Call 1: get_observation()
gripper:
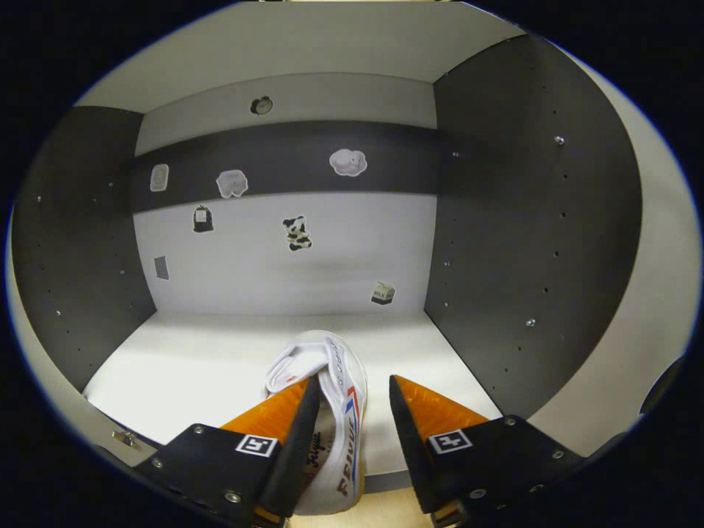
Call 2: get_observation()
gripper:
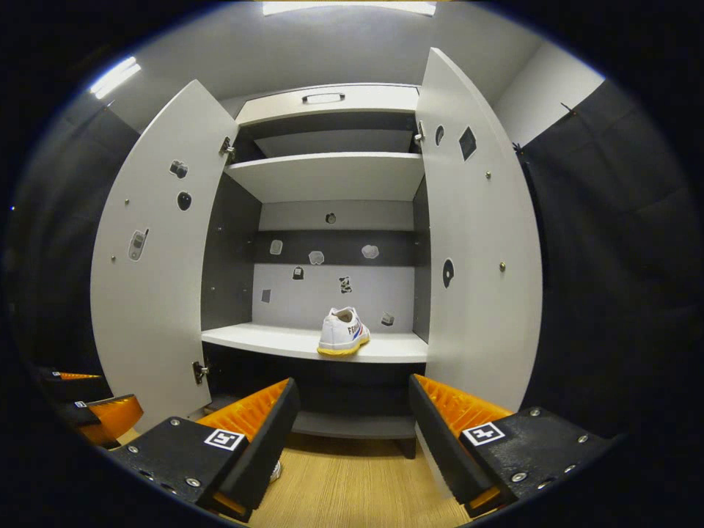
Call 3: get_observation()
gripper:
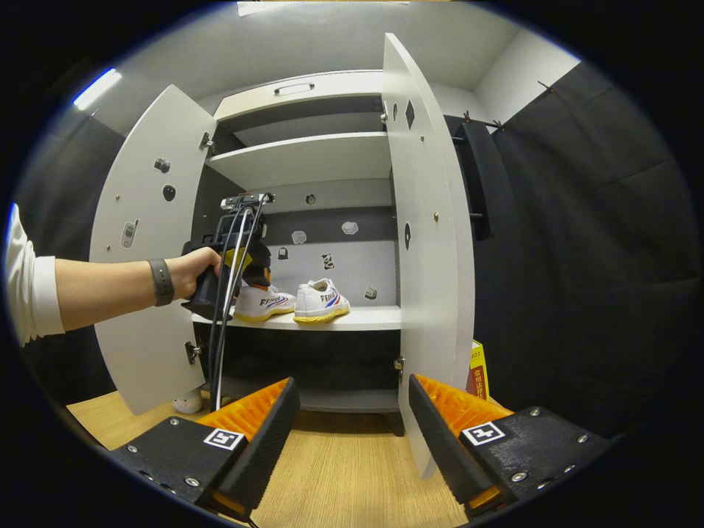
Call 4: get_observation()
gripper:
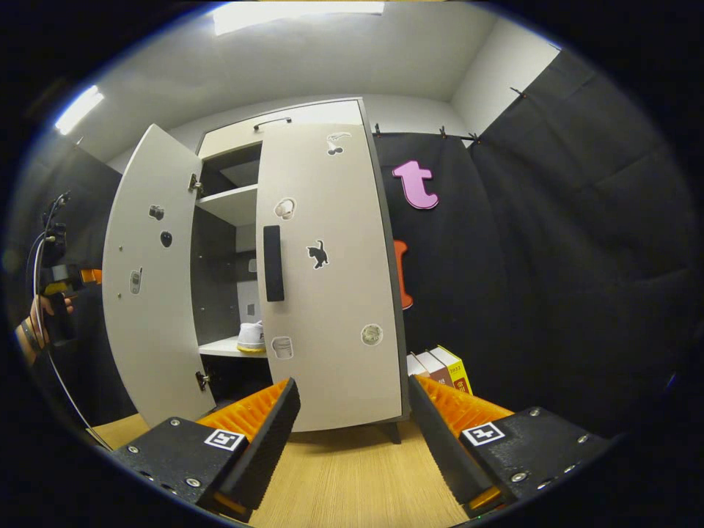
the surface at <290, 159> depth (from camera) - 20 in
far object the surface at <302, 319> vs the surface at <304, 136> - the surface at <304, 136>
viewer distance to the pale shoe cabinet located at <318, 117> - 21 in
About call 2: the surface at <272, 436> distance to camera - 3 in
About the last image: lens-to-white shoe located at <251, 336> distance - 19 in
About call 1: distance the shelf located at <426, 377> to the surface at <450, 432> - 7 in
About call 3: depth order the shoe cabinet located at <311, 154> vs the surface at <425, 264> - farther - the shoe cabinet located at <311, 154>
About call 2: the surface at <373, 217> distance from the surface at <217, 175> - 18 in
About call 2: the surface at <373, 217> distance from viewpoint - 28 in
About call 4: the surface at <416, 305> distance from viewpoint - 35 in
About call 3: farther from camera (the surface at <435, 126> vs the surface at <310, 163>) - the surface at <310, 163>
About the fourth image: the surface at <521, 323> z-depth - 30 in
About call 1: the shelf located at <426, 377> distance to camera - 9 in
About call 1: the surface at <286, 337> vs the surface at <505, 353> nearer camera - the surface at <505, 353>
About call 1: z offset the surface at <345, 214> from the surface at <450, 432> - 10 in
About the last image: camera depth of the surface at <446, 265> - 36 in
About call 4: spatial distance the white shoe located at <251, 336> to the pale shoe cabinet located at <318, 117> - 27 in
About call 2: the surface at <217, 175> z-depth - 17 in
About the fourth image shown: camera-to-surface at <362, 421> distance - 16 in
